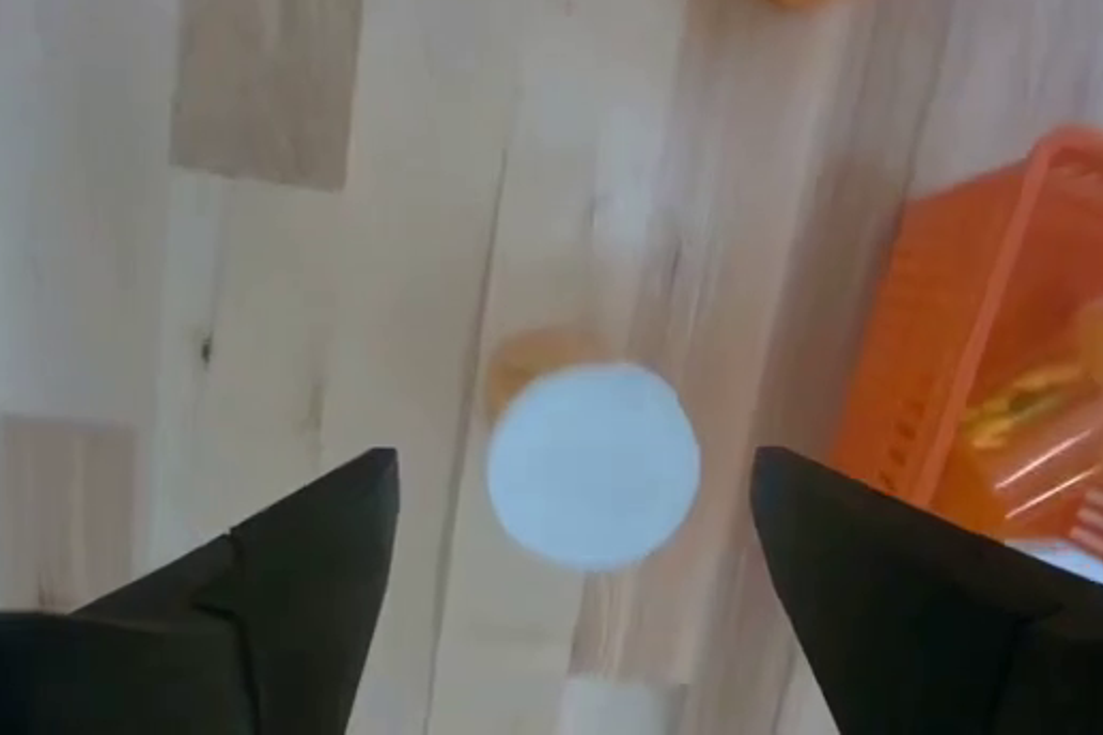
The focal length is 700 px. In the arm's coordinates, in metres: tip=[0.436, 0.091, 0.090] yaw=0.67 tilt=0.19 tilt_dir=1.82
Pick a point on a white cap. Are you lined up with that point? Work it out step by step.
White cap: pixel (591, 460)
Going straight down, the gripper lands at: (547, 414)
Gap right in the picture ≈ 0.009 m
Gap up in the picture ≈ -0.010 m
Picture right, in the arm's axes = (cos(yaw), sin(yaw)) = (cos(0.67), sin(0.67)) = (0.784, 0.621)
Picture up, in the arm's axes = (-sin(yaw), cos(yaw)) = (-0.621, 0.784)
Move = gap right × picture right + gap up × picture up = 0.009 × (0.784, 0.621) + (-0.010) × (-0.621, 0.784) = (0.013, -0.002) m
Goal = tip + move = (0.436, 0.091) + (0.013, -0.002) = (0.449, 0.089) m
Length of the move = √(0.013² + (-0.002)²) = 0.013 m
Lined up (within 0.02 m)? 0.013 < 0.02, so yes
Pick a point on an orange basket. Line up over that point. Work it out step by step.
Orange basket: pixel (1061, 231)
Going straight down, the gripper lands at: (547, 414)
Gap right in the picture ≈ 0.158 m
Gap up in the picture ≈ 0.037 m
Picture right, in the arm's axes = (cos(yaw), sin(yaw)) = (cos(0.67), sin(0.67)) = (0.784, 0.621)
Picture up, in the arm's axes = (-sin(yaw), cos(yaw)) = (-0.621, 0.784)
Move = gap right × picture right + gap up × picture up = 0.158 × (0.784, 0.621) + 0.037 × (-0.621, 0.784) = (0.101, 0.127) m
Goal = tip + move = (0.436, 0.091) + (0.101, 0.127) = (0.537, 0.218) m
Length of the move = √(0.101² + 0.127²) = 0.162 m
Lined up already (within 0.02 m)? 0.162 ≥ 0.02, so no
